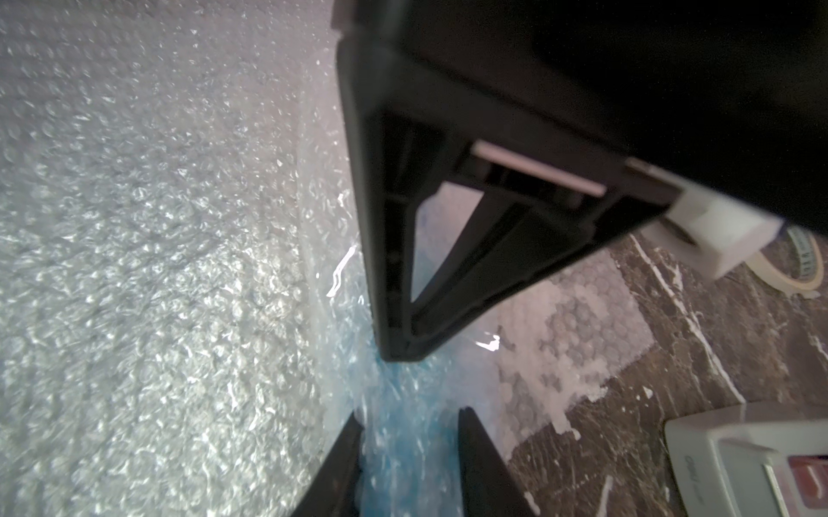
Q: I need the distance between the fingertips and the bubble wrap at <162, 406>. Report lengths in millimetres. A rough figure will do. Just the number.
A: 113
